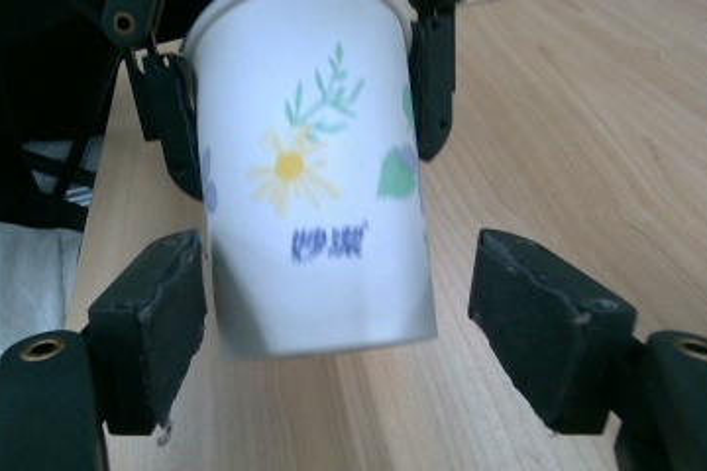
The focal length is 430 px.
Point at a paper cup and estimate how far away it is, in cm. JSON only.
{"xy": [323, 279], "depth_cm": 9.0}
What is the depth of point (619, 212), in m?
0.225
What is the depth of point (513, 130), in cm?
27.6
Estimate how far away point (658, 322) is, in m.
0.187
